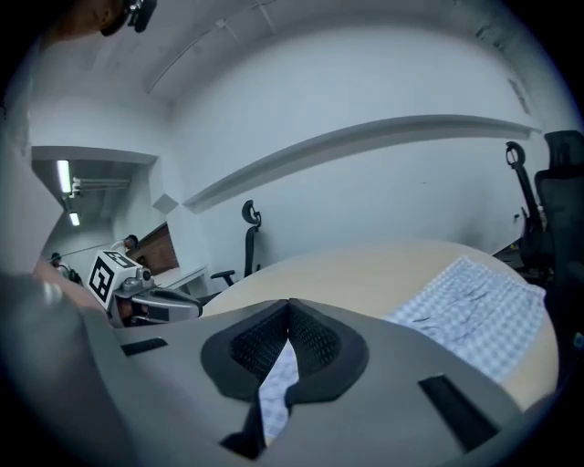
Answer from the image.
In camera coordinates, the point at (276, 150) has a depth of 38.1 in.
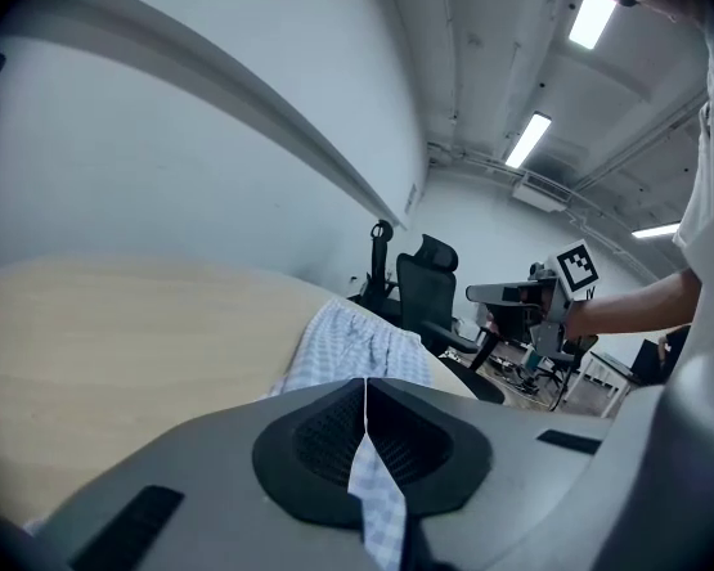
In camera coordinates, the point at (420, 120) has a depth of 88.9 in.
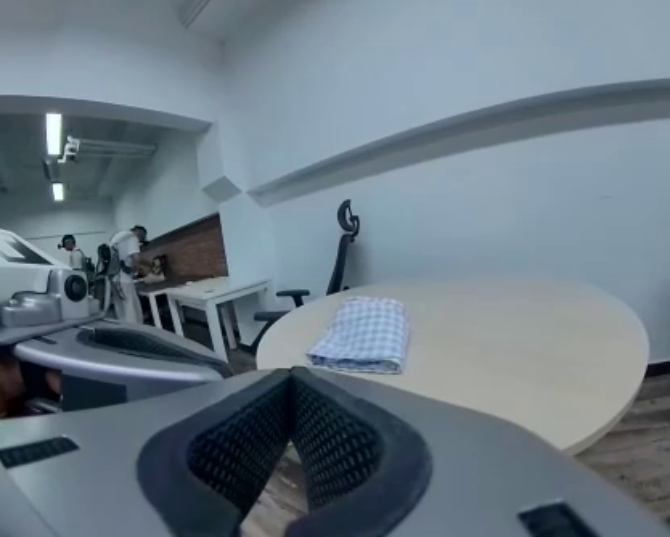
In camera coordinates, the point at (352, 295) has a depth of 40.3 in.
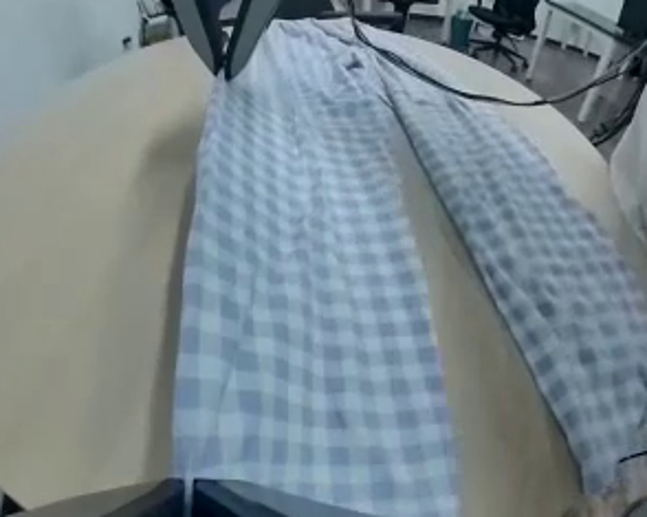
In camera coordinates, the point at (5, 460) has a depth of 4.9 in.
